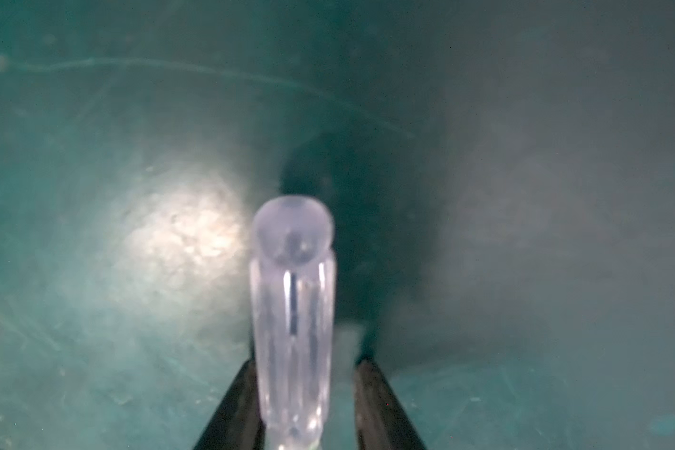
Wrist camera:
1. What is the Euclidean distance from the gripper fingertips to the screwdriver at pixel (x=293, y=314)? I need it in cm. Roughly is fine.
About 3 cm.
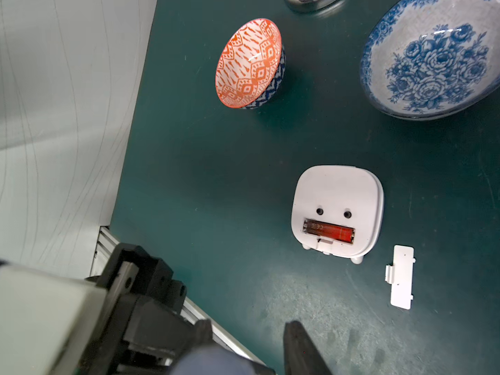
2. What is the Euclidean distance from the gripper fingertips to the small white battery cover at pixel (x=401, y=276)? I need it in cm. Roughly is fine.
About 22 cm.
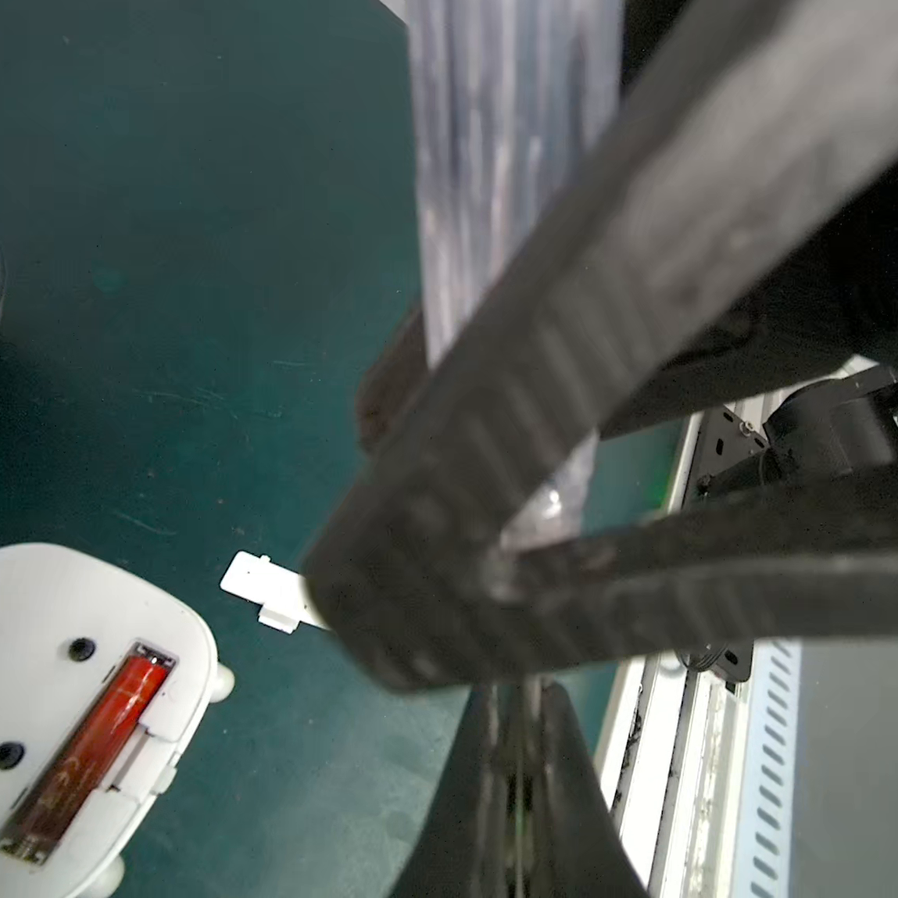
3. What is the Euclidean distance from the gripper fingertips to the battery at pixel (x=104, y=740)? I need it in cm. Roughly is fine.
About 16 cm.
